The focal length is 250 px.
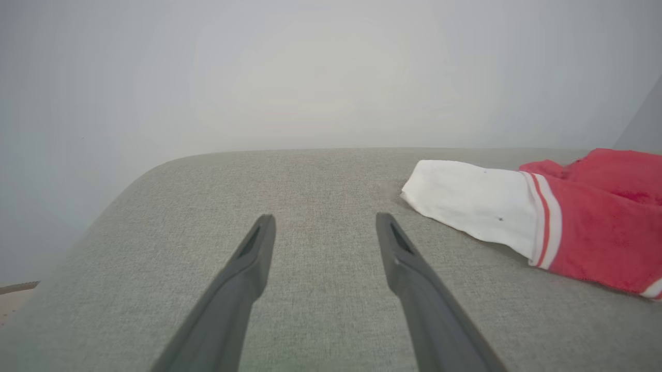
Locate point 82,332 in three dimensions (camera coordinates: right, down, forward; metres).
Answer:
(-0.182, 0.116, 0.176)

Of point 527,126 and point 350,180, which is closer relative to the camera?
point 350,180

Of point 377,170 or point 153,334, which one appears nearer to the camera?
point 153,334

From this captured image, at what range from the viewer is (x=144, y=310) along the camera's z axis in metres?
0.187

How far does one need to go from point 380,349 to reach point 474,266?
99 mm

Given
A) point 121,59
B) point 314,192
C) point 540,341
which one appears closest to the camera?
point 540,341

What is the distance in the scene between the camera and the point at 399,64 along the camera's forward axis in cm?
47.1

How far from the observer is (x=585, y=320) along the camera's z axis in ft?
0.530

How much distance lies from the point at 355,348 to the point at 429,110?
1.598 feet

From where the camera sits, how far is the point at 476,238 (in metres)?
0.220

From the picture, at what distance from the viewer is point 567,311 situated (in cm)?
16.7

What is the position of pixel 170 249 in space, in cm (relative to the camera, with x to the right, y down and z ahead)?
(-14.6, 6.7, 23.2)

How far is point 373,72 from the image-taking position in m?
0.476

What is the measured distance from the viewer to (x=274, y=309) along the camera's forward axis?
0.603 feet

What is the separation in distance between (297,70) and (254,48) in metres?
0.079

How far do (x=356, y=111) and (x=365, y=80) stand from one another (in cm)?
6.2

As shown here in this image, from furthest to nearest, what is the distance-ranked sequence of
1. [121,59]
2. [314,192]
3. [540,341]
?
[121,59]
[314,192]
[540,341]

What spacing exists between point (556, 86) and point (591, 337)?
0.575m

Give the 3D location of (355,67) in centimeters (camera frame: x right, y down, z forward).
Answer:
(4.9, -20.2, 46.8)

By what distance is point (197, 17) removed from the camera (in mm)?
401

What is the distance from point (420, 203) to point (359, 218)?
0.203 feet

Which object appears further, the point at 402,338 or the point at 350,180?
the point at 350,180

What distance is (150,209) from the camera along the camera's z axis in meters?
0.283
